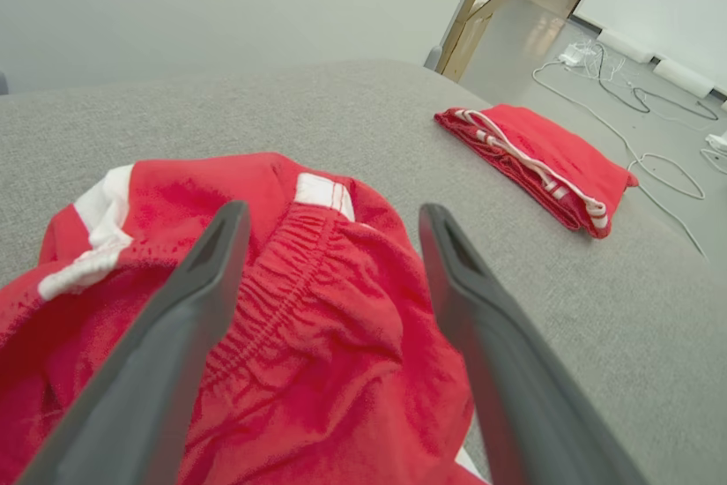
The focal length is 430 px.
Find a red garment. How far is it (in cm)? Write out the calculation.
Position in the image: (575, 182)
Opposite edges: (469, 110), (614, 210)
Span in the image = sqrt((614 - 469)^2 + (210 - 110)^2) = 176 px
Physical span: about 16.2 cm
Distance = focal length * physical span / span in the image = 430 * 16.2 / 176 = 39.6 cm
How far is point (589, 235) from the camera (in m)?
0.360
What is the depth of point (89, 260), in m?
0.125
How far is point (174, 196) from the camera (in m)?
0.168
